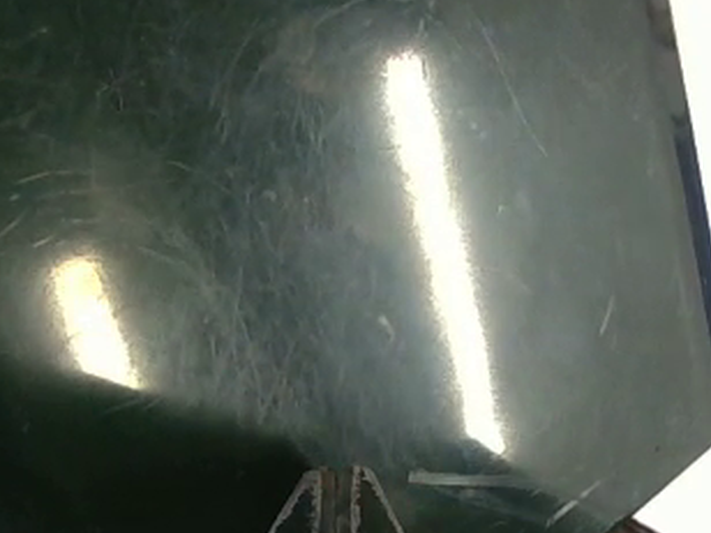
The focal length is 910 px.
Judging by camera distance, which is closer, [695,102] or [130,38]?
[130,38]

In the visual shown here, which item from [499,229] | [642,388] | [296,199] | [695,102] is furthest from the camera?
[695,102]

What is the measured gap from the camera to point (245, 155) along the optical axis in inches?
5.60

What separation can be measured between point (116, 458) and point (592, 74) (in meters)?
0.11

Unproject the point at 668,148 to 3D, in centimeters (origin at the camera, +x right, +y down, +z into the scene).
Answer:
(6.5, -2.4, 19.3)

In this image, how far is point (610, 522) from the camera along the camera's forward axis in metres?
0.20

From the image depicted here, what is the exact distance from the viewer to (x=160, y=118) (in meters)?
0.14

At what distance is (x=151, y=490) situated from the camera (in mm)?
137

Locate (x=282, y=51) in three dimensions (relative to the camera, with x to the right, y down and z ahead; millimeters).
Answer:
(-11, -33, 144)

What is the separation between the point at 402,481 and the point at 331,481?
0.083 ft

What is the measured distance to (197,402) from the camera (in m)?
0.14

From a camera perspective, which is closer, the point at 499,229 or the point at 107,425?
the point at 107,425

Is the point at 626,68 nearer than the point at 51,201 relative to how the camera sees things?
No

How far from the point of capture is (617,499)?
0.640 feet

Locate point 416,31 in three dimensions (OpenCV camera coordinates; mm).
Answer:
(10, -39, 157)

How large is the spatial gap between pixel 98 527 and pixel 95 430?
0.60 inches

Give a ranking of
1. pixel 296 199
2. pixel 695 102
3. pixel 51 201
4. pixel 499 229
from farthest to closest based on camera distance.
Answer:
pixel 695 102 → pixel 499 229 → pixel 296 199 → pixel 51 201

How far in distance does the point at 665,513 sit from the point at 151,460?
0.45 m

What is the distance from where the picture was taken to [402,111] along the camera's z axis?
6.18 inches

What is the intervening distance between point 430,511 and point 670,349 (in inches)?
2.77

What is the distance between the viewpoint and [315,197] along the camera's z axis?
149 millimetres

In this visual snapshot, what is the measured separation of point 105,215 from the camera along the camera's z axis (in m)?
0.13

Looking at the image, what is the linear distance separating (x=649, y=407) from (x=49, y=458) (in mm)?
129
